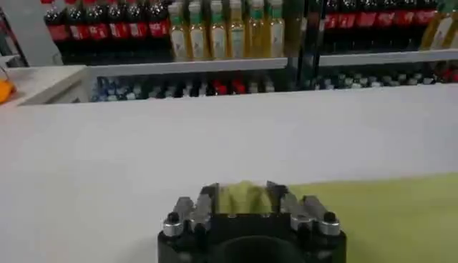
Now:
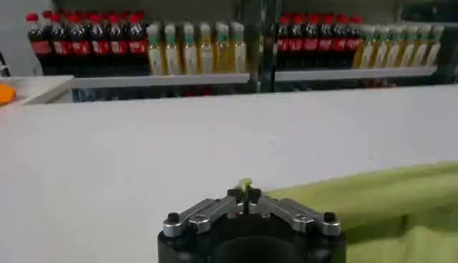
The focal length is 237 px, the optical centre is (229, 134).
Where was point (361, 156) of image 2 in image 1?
out of view
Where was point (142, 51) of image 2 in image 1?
[164, 33]
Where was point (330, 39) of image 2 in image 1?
[394, 12]
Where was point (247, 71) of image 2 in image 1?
[285, 55]
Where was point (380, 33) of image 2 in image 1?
out of view
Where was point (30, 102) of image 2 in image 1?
[28, 101]
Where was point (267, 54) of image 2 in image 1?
[311, 33]
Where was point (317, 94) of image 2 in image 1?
[386, 92]
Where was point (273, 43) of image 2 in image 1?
[319, 19]
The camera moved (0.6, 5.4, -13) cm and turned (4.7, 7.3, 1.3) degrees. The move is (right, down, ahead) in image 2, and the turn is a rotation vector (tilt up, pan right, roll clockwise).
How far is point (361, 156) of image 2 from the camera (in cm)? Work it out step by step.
Match in image 1: out of view, so can't triangulate
Depth: about 33.8 cm
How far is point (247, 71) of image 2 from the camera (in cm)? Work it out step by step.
Match in image 1: (285, 55)
Lens distortion: small
Without the rotation = (285, 55) rotated by (-4.7, -7.3, -1.3) degrees = (251, 77)
Shift in y = 77 - 71 = 6 px, too small to triangulate
Depth: about 107.6 cm
